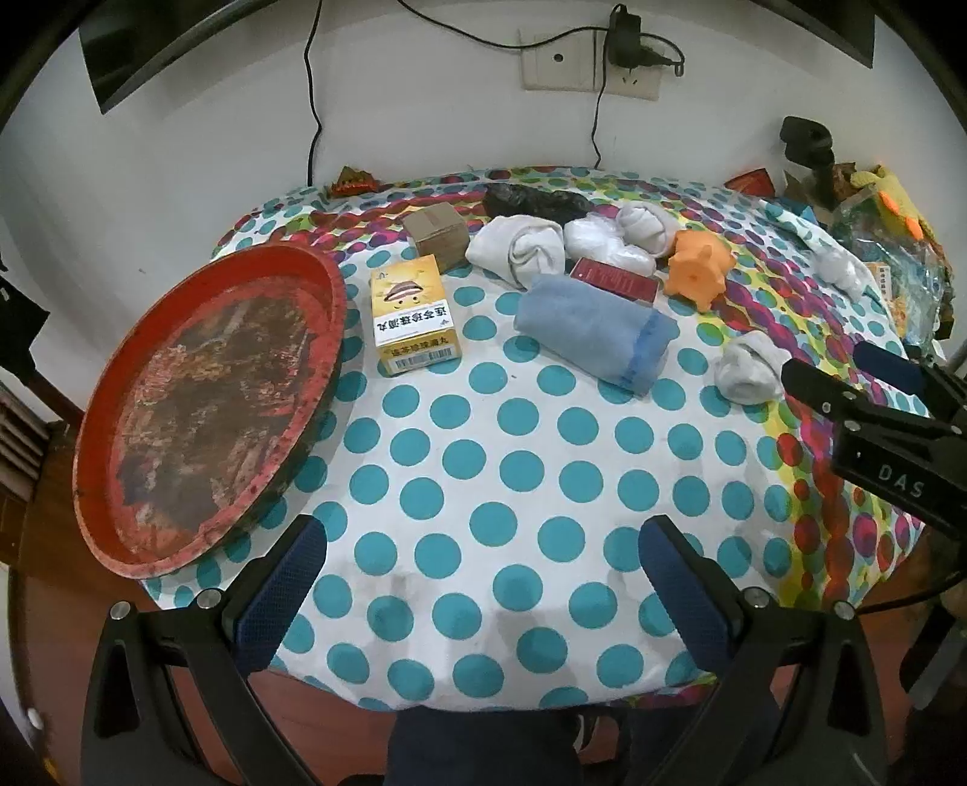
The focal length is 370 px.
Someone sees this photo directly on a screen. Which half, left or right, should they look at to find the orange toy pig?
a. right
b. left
a
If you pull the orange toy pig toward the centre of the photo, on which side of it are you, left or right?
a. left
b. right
a
